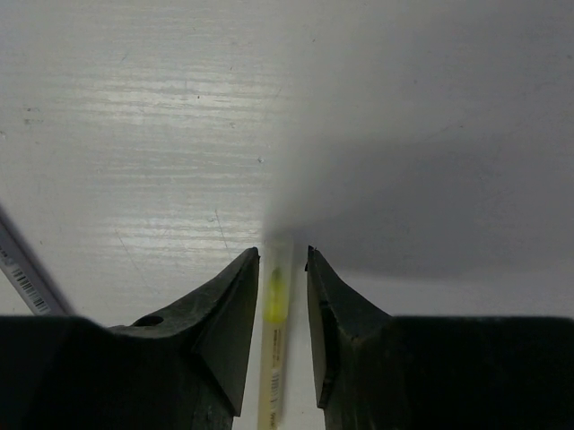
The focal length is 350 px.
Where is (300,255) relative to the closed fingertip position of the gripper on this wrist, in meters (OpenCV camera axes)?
(0.008, 0.001, 0.012)

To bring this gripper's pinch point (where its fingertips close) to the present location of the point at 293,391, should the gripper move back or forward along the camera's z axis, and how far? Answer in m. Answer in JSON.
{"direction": "forward", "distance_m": 0.040}

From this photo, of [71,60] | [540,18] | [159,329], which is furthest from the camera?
[71,60]

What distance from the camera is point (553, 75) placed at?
0.126m

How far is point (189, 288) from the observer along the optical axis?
0.173 meters

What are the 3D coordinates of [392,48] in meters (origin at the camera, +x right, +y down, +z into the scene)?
(0.036, -0.060, 0.128)

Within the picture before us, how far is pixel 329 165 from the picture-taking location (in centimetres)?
14.5

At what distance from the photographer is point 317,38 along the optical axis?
0.425 ft

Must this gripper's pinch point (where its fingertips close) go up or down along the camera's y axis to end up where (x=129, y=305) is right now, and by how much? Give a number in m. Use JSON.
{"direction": "down", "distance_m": 0.030}

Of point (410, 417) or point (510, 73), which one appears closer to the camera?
point (410, 417)

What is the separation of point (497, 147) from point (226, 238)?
11.9cm

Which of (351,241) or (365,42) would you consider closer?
(365,42)

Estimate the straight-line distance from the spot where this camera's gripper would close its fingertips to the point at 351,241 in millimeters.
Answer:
32

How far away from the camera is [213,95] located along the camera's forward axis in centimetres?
14.0

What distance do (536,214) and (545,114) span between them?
40 mm

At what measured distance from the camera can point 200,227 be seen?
16.1cm

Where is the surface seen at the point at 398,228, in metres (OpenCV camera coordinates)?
(0.045, 0.007, 0.152)

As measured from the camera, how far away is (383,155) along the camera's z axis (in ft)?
0.465

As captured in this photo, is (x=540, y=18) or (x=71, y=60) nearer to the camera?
(x=540, y=18)

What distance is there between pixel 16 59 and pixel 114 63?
0.139 feet

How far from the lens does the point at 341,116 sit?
0.138 meters

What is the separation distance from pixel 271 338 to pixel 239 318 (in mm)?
79

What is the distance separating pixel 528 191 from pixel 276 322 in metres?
0.124

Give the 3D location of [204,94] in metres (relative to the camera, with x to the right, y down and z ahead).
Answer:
(-0.036, -0.048, 0.141)

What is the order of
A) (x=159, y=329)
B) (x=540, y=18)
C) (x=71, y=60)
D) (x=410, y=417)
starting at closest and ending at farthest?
(x=410, y=417), (x=159, y=329), (x=540, y=18), (x=71, y=60)

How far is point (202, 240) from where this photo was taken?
16.3cm

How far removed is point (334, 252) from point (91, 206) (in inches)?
4.50
